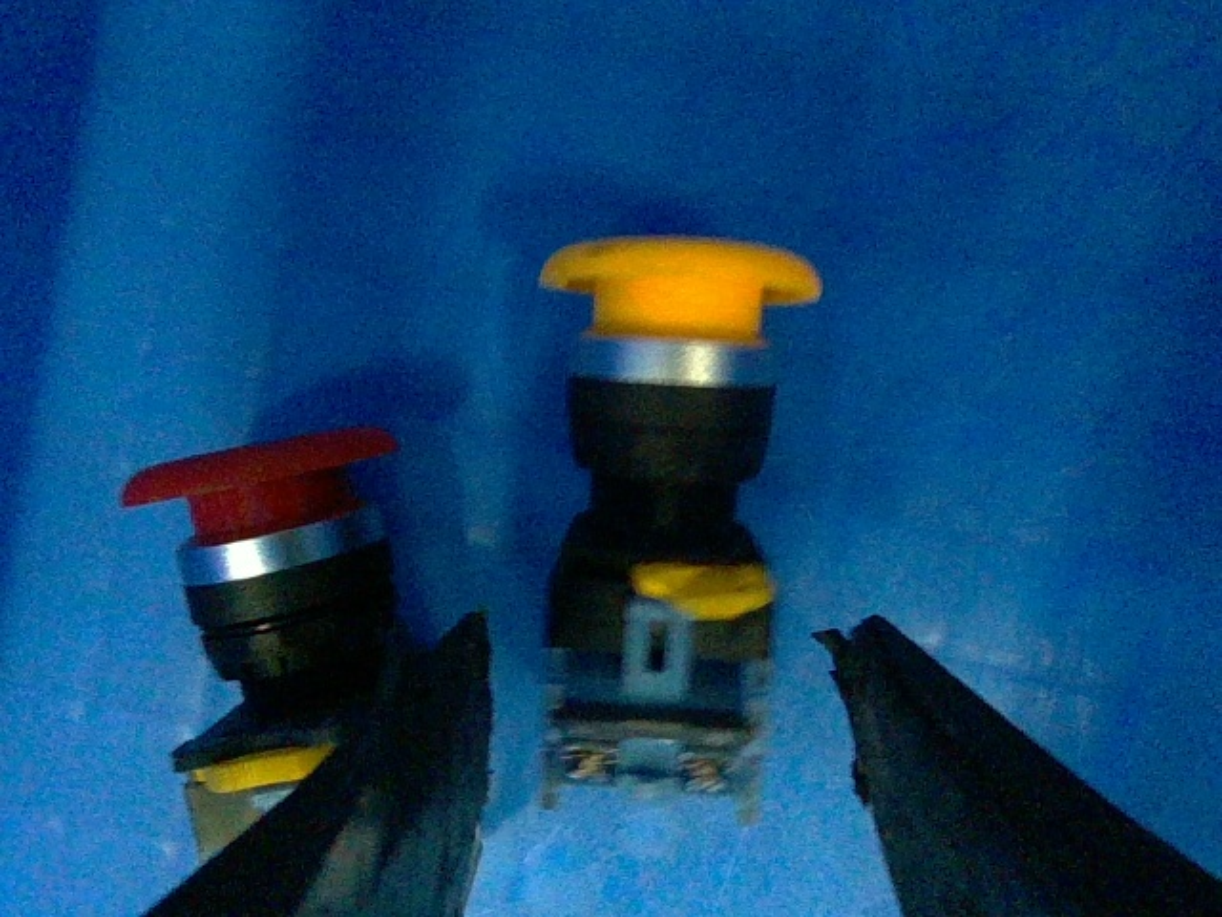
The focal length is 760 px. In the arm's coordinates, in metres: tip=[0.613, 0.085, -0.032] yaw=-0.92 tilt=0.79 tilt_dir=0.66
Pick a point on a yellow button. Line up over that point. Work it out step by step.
Yellow button: pixel (659, 554)
Going straight down, the gripper lands at: (669, 639)
Error right in the image: about -0.002 m
Error up in the image: about 0.011 m
Image right, in the arm's axes = (cos(yaw), sin(yaw)) = (cos(-0.92), sin(-0.92)) = (0.606, -0.796)
Image up, in the arm's axes = (-sin(yaw), cos(yaw)) = (0.796, 0.606)
Move = error right * image right + error up * image up = -0.002 * (0.606, -0.796) + 0.011 * (0.796, 0.606) = (0.008, 0.008) m
Target = tip + move = (0.613, 0.085) + (0.008, 0.008) = (0.621, 0.093) m
Distance to move = sqrt(0.008^2 + 0.008^2) = 0.011 m
Lined up already (within 0.02 m)? 0.011 < 0.02, so yes
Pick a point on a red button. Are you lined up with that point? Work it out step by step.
Red button: pixel (270, 554)
Going straight down, the gripper lands at: (669, 639)
Error right in the image: about -0.057 m
Error up in the image: about 0.011 m
Image right, in the arm's axes = (cos(yaw), sin(yaw)) = (cos(-0.92), sin(-0.92)) = (0.606, -0.796)
Image up, in the arm's axes = (-sin(yaw), cos(yaw)) = (0.796, 0.606)
Move = error right * image right + error up * image up = -0.057 * (0.606, -0.796) + 0.011 * (0.796, 0.606) = (-0.026, 0.052) m
Target = tip + move = (0.613, 0.085) + (-0.026, 0.052) = (0.587, 0.137) m
Distance to move = sqrt((-0.026)^2 + 0.052^2) = 0.058 m
Lined up (within 0.02 m)? 0.058 >= 0.02, so no
